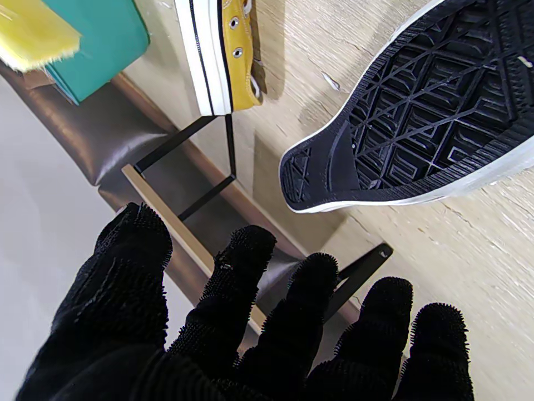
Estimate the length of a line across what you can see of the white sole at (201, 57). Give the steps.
Physical span ≈ 3.2 cm
Endpoints: (187, 59), (224, 54)
Span in pixels = √((224 - 187)² + (59 - 54)²) = 37 px
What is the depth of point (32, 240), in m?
0.53
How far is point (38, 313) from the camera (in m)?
0.50
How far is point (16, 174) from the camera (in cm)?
55.2
